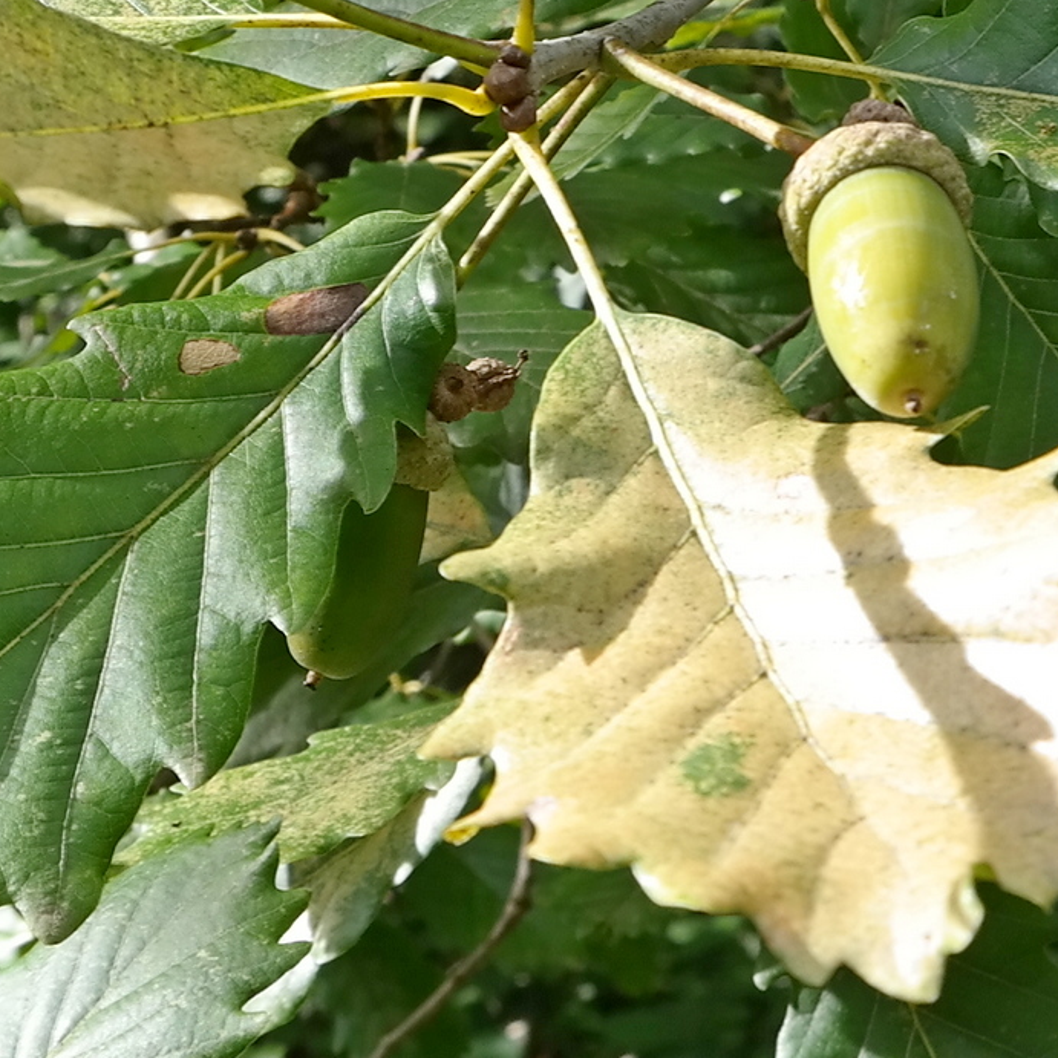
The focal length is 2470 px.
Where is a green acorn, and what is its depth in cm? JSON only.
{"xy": [887, 257], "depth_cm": 24.3}
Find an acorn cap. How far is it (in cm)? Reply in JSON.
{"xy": [865, 153], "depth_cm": 25.6}
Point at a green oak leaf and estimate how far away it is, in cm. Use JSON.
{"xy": [39, 599], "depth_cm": 26.9}
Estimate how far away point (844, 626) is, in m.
0.232
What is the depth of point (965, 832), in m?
0.213
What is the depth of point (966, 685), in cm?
22.3
